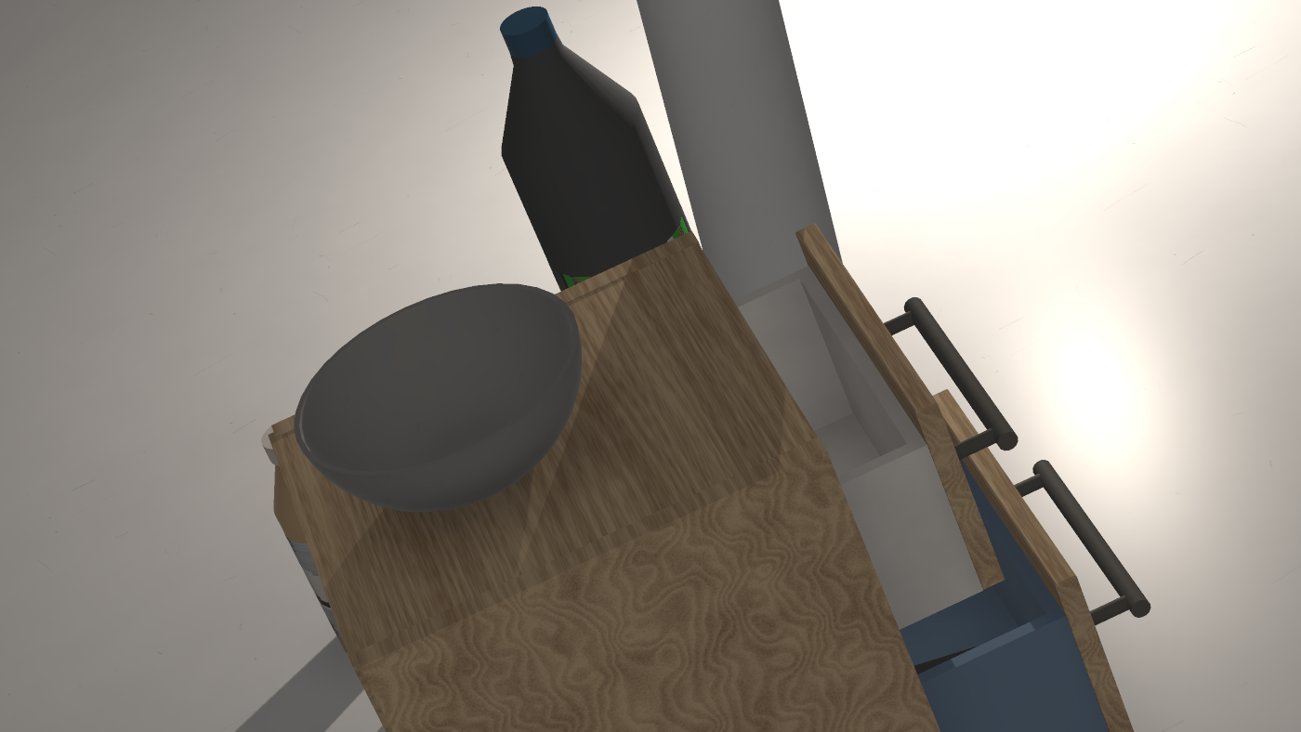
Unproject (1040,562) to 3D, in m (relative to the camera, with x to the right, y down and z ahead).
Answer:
(0.201, 0.101, 1.985)

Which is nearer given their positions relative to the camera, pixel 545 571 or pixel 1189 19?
pixel 545 571

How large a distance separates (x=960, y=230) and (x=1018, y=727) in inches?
22.57

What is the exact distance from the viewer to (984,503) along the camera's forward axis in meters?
2.078

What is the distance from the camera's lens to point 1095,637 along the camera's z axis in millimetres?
1987

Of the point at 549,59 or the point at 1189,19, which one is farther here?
the point at 1189,19

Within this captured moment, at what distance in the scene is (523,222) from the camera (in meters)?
2.708

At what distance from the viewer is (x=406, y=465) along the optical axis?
1.972m

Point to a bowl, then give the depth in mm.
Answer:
(444, 398), 1998 mm

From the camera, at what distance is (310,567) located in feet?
7.602

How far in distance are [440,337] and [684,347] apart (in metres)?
0.128

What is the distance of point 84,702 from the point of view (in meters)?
2.419

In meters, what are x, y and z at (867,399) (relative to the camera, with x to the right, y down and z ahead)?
(0.113, 0.018, 2.006)

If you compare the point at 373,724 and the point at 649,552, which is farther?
the point at 373,724

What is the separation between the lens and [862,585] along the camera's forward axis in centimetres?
190.9

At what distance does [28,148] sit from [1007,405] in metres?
1.042

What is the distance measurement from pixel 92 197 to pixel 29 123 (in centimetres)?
17.2

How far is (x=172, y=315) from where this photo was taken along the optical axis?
2.775 metres
